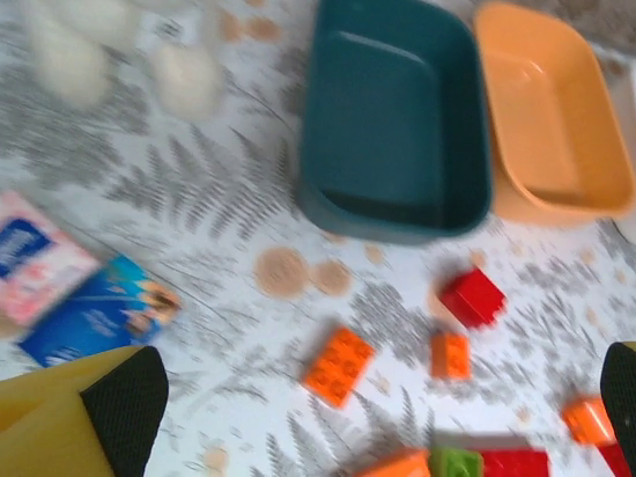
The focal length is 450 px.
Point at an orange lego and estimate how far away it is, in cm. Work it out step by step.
Location: (332, 378)
Endpoints: (320, 396), (359, 338)
Size in pixels = sqrt((359 - 320)^2 + (396 - 338)^2) = 70 px
Actual size ≈ 4.8 cm
Distance from the camera = focal length * actual size / size in pixels = 450 * 4.8 / 70 = 30.9 cm
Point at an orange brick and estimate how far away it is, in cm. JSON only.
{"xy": [409, 456], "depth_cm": 30.3}
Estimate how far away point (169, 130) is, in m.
0.360
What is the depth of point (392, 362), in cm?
35.2
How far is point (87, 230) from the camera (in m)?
0.309
